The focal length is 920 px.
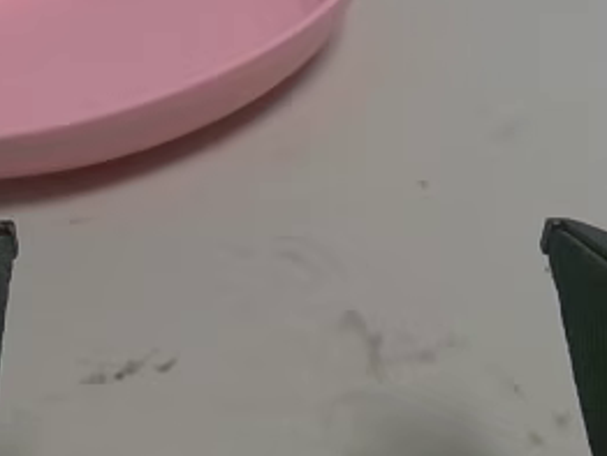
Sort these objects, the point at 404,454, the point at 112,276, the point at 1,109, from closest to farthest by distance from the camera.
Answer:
the point at 404,454, the point at 112,276, the point at 1,109

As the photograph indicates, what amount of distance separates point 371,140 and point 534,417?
0.329ft

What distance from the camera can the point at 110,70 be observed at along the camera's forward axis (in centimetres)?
28.8

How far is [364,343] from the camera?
192mm

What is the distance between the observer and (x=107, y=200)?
0.24 meters

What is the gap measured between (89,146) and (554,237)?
0.464ft

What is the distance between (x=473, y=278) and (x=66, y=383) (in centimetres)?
9.1

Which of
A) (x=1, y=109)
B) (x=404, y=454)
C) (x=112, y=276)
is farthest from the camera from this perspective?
(x=1, y=109)

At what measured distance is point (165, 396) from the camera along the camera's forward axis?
0.606 ft

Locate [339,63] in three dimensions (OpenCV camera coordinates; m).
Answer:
(0.011, -0.051, 0.286)

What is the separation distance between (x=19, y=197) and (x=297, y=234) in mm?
81

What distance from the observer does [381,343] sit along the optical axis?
19.2 cm

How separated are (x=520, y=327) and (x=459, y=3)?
151 mm

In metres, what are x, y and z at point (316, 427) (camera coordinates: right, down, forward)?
(0.002, 0.038, 0.176)

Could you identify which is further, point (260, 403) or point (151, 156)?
point (151, 156)

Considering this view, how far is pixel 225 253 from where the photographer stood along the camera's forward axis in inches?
8.64

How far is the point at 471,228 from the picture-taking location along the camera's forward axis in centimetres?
21.8

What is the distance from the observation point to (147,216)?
235 mm

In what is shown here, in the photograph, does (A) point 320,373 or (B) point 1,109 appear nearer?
(A) point 320,373

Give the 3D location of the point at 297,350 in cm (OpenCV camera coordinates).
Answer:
(-0.2, 2.5, 19.2)

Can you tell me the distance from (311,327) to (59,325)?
58mm

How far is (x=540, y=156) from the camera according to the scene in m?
0.24

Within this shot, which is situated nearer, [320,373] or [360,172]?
[320,373]
